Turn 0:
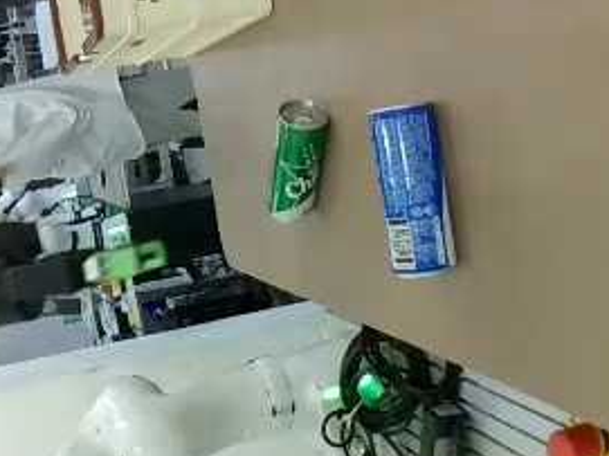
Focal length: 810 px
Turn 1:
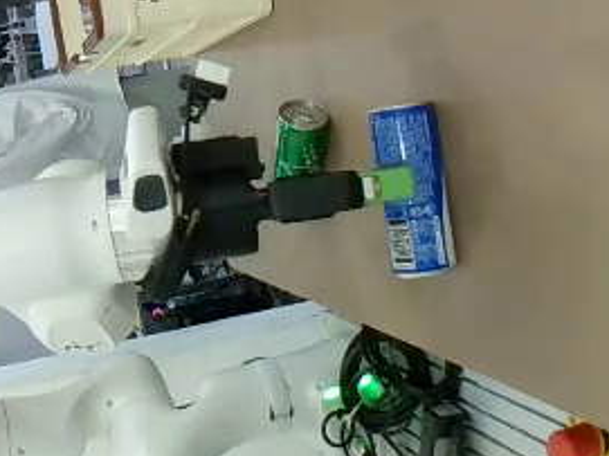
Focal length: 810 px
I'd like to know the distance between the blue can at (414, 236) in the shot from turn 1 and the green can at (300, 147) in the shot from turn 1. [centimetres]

23.4 centimetres

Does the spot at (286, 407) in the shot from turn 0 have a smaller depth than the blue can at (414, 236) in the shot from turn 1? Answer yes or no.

no

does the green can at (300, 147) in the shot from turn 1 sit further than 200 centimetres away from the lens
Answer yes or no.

no

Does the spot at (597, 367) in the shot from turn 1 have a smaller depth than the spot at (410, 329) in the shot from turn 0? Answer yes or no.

yes

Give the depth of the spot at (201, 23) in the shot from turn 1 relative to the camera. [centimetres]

91.9 centimetres

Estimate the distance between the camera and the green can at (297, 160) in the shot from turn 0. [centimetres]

84.2 centimetres

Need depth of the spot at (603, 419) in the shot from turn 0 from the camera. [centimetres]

51.4 centimetres

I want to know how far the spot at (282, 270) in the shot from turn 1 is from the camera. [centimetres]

107.2 centimetres

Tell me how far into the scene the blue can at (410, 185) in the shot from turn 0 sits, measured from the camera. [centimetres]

63.3 centimetres

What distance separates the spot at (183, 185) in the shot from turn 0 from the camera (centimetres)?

287.6 centimetres

